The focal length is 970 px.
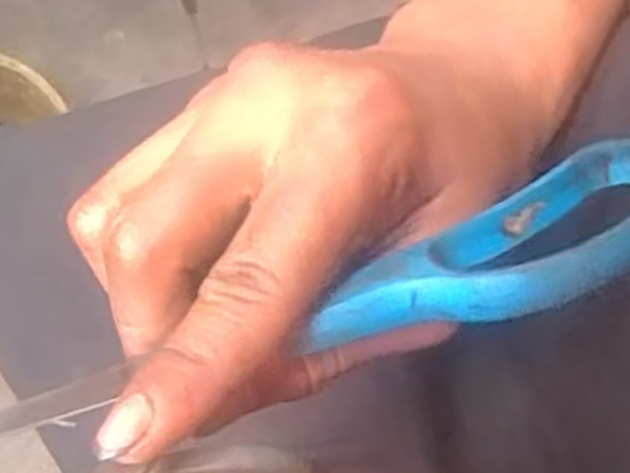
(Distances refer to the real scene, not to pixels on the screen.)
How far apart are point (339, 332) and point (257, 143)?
0.150ft

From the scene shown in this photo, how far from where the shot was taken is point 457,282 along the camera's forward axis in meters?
0.208

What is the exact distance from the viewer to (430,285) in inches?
8.28

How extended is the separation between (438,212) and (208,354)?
7.2 cm

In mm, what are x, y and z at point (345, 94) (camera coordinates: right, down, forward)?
(6, -30, 208)

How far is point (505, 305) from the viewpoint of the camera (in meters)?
0.207

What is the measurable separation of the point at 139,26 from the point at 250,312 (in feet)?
3.826

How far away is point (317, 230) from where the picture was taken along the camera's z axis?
202 millimetres

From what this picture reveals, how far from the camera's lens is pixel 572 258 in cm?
20.7

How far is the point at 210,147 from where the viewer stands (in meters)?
0.216

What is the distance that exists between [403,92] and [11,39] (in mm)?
1142

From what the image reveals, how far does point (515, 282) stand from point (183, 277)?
0.070 m

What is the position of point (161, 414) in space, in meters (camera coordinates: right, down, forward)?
(-0.029, 0.034, 0.183)

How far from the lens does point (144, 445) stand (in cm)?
18.0

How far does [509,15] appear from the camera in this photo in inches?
11.11

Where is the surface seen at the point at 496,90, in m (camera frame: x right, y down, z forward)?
(0.046, -0.037, 0.258)

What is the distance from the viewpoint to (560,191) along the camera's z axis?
243mm
